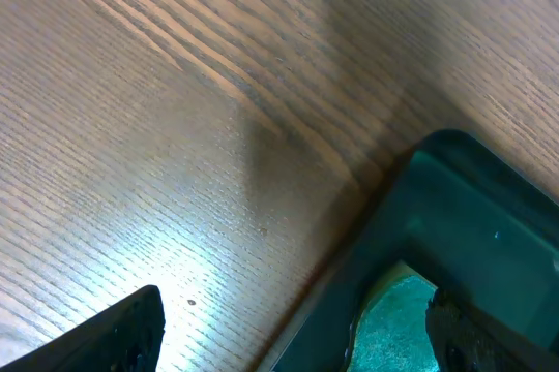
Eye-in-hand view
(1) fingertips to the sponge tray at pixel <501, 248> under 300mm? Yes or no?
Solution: Yes
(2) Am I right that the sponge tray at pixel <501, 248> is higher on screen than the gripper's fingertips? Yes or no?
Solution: Yes
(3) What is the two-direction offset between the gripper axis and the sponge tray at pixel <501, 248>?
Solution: 144mm right; 70mm down
